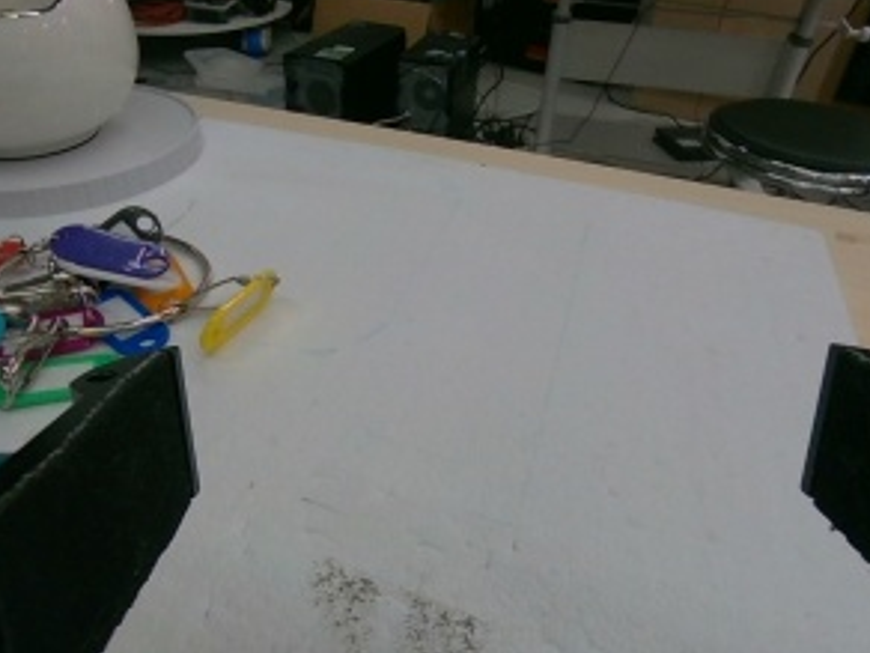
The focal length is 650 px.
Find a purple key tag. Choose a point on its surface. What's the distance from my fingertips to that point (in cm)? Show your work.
Where the fingertips would meet: at (480, 382), depth ~ 11.2 cm
Purple key tag: at (96, 254), depth ~ 26.7 cm
Ahead = object depth - fingertip depth = 26.7 - 11.2 = 15.5 cm
Right of the fingertips ~ -14.6 cm
Down from the fingertips ~ -4.4 cm
Total distance = sqrt(ahead**2 + right**2 + down**2) = sqrt(15.5**2 + (-14.6)**2 + (-4.4)**2) = 21.7 cm
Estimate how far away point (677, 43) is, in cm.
164.2
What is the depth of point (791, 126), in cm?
105.6
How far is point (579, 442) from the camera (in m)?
0.223
